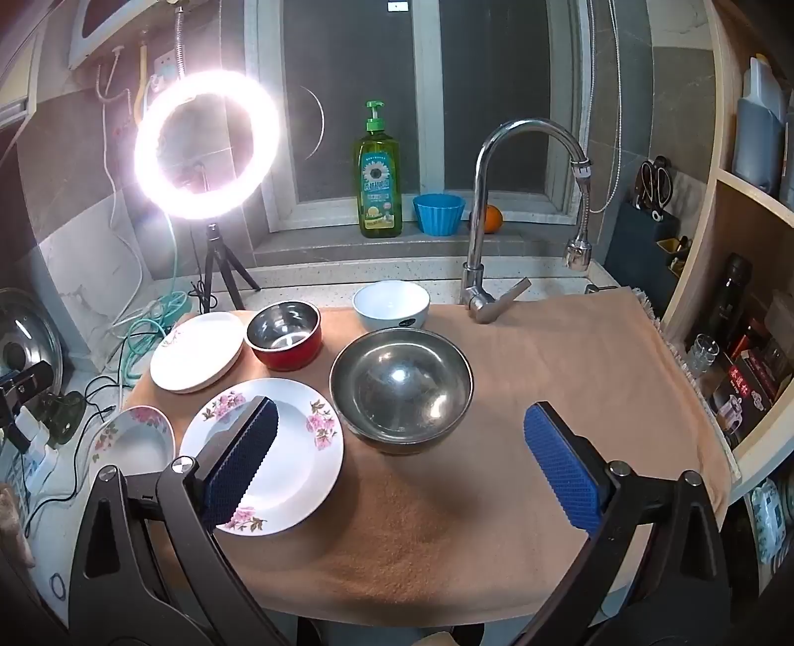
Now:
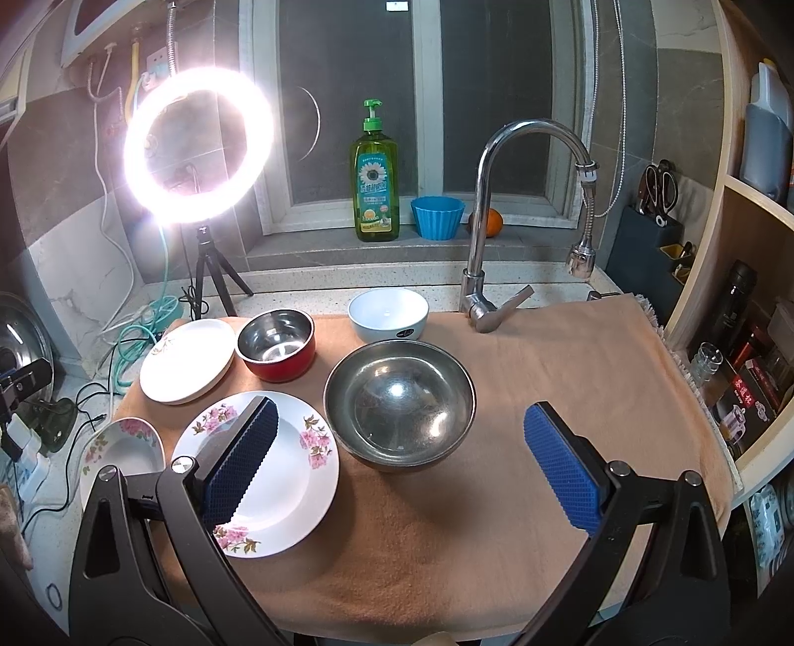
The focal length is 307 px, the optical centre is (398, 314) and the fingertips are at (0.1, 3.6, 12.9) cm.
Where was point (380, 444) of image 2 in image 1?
[383, 425]
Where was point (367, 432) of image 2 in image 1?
[370, 413]
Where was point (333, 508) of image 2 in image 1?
[336, 489]
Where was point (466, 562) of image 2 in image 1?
[465, 543]
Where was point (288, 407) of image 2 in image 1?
[295, 394]
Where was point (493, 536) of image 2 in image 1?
[491, 519]
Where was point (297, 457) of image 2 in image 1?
[303, 440]
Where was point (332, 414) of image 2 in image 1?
[337, 398]
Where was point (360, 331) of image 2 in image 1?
[364, 321]
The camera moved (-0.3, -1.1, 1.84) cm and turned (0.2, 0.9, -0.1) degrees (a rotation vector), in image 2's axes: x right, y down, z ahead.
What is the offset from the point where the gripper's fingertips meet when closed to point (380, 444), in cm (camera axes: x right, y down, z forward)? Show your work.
Match in image 1: (383, 425)
Lens distortion: too large to triangulate
Depth by eye ≈ 27.0 cm
Right of the camera ≈ -1.7 cm
Down from the camera ≈ 12.2 cm
Offset = (right, down, depth) − fingertips = (-1.7, 12.2, 27.0) − (0.1, 3.6, 12.9) = (-1.8, 8.6, 14.1) cm
Between the fingers? no
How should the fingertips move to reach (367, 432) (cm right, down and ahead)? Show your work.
Match in image 1: (370, 413)
Lens distortion: too large to triangulate
Depth by eye ≈ 27.7 cm
Right of the camera ≈ -3.0 cm
Down from the camera ≈ 11.2 cm
Offset = (right, down, depth) − fingertips = (-3.0, 11.2, 27.7) − (0.1, 3.6, 12.9) = (-3.1, 7.6, 14.8) cm
Between the fingers? no
